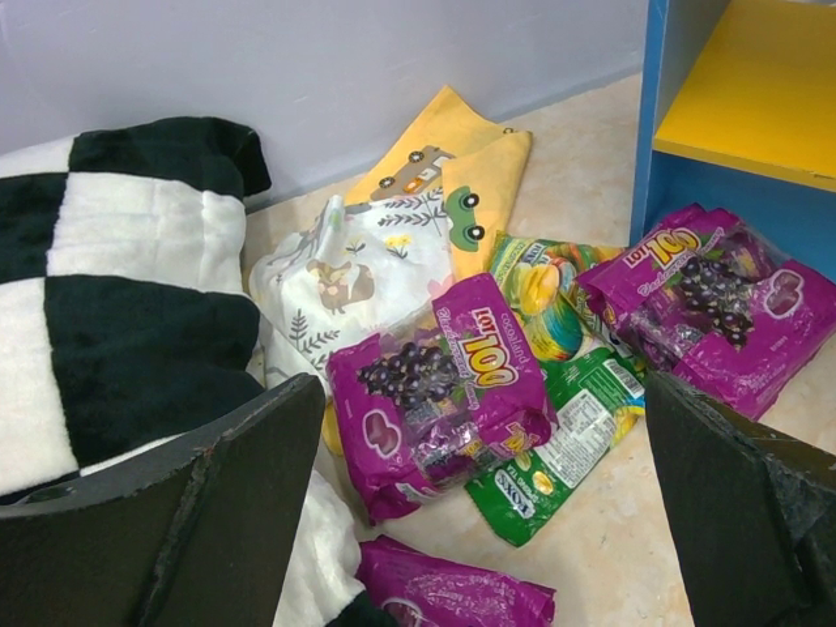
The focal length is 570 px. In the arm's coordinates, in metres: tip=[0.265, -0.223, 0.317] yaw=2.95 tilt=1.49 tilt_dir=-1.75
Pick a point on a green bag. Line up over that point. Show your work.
Green bag: pixel (567, 438)
Going straight down, the gripper lands at: (545, 582)
Gap right in the image ~ 0.022 m
Gap up in the image ~ 0.098 m
Image right, in the arm's axes = (cos(yaw), sin(yaw)) = (cos(2.95), sin(2.95)) = (-0.982, 0.190)
Image up, in the arm's axes = (-sin(yaw), cos(yaw)) = (-0.190, -0.982)
Move = gap right * image right + gap up * image up = 0.022 * (-0.982, 0.190) + 0.098 * (-0.190, -0.982) = (-0.040, -0.092) m
Goal = tip + move = (0.265, -0.223) + (-0.040, -0.092) = (0.225, -0.315) m
Distance to move = sqrt((-0.040)**2 + (-0.092)**2) = 0.100 m
Lined up already (within 0.02 m)? 0.100 >= 0.02, so no
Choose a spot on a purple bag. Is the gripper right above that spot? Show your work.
Purple bag: pixel (443, 392)
Going straight down, the gripper lands at: (545, 582)
Gap right in the image ~ -0.064 m
Gap up in the image ~ 0.122 m
Image right, in the arm's axes = (cos(yaw), sin(yaw)) = (cos(2.95), sin(2.95)) = (-0.982, 0.190)
Image up, in the arm's axes = (-sin(yaw), cos(yaw)) = (-0.190, -0.982)
Move = gap right * image right + gap up * image up = -0.064 * (-0.982, 0.190) + 0.122 * (-0.190, -0.982) = (0.040, -0.132) m
Goal = tip + move = (0.265, -0.223) + (0.040, -0.132) = (0.305, -0.355) m
Distance to move = sqrt(0.040**2 + (-0.132)**2) = 0.138 m
Lined up (within 0.02 m)? 0.138 >= 0.02, so no
